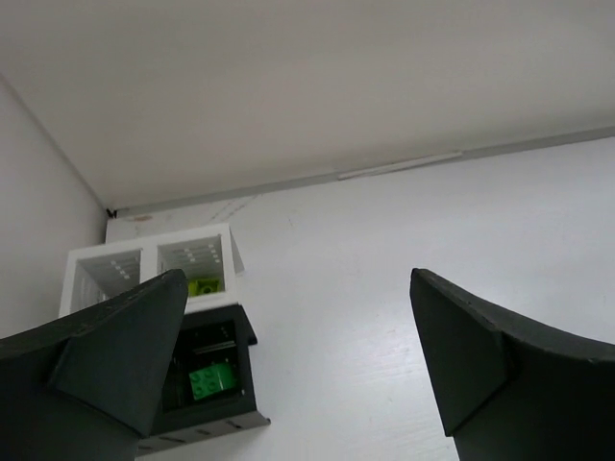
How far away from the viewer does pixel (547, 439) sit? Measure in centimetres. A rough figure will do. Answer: Around 7 centimetres
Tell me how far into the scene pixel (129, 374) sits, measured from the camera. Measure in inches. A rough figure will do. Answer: Around 4 inches
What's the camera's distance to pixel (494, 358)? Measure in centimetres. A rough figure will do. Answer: Around 8 centimetres
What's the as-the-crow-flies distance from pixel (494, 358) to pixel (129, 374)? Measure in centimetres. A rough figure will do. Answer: Around 9 centimetres
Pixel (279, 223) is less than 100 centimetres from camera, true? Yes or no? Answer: Yes
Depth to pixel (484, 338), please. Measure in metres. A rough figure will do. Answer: Around 0.09 metres
